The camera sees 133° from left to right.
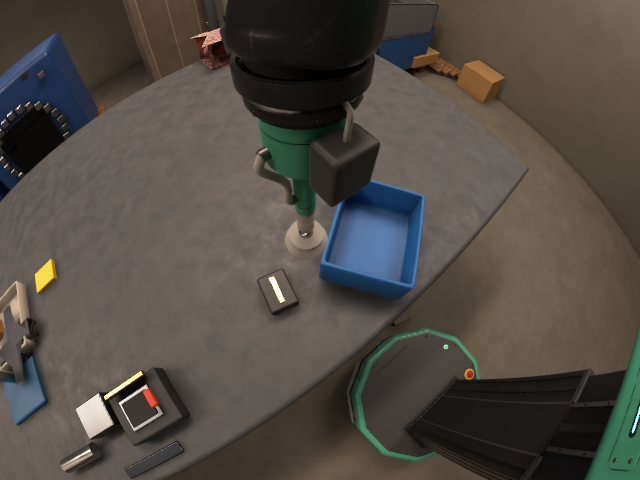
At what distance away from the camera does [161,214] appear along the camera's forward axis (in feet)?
2.06

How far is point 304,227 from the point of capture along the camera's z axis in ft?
0.83

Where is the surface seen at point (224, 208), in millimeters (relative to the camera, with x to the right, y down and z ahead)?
(-232, -76, 640)

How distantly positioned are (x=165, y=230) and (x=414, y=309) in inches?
45.65

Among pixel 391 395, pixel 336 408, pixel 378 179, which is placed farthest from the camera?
pixel 336 408

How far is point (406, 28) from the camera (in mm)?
1659

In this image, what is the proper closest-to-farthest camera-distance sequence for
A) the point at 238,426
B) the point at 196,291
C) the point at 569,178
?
the point at 238,426, the point at 196,291, the point at 569,178

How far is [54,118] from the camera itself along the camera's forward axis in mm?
1098

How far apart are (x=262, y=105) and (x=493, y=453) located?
2.328ft

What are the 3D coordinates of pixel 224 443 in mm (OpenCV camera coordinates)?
(-185, 394, 411)

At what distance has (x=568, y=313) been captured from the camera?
127.9 centimetres

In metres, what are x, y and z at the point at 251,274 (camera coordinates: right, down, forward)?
(-0.145, 0.073, 0.570)

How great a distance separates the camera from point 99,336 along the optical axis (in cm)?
47.7

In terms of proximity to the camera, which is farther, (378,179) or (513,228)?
(513,228)

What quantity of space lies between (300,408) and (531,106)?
3.21 metres

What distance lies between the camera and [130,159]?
2.338 ft

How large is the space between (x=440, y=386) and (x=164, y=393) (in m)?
0.96

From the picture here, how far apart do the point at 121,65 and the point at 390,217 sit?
3727 mm

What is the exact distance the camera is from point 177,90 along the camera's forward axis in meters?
0.88

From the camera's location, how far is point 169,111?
0.82 m

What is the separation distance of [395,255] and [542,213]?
186.1 cm

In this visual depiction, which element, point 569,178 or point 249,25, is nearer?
point 249,25
